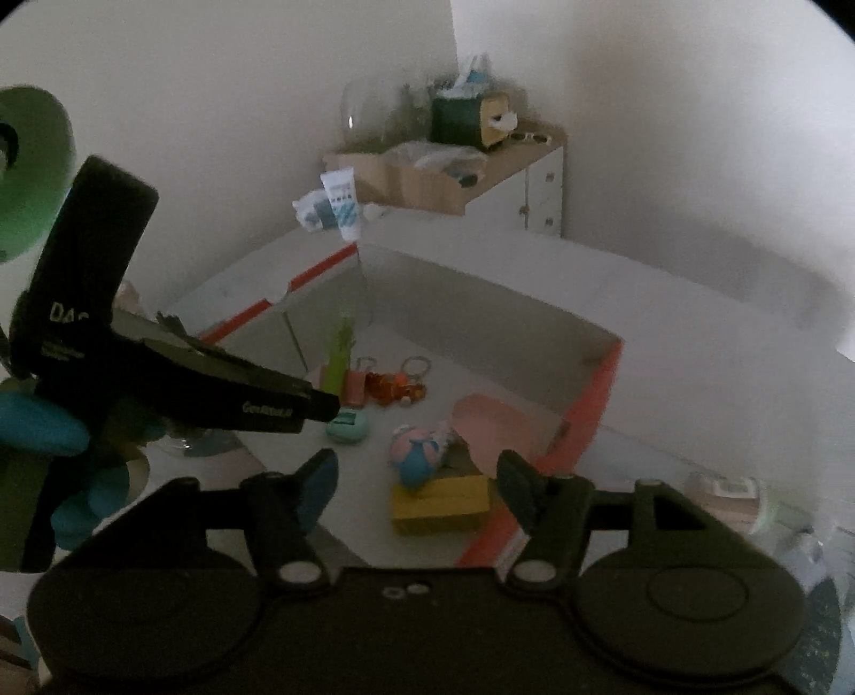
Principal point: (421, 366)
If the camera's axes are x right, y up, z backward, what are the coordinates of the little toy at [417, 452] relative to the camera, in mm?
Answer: (-2, -59, -270)
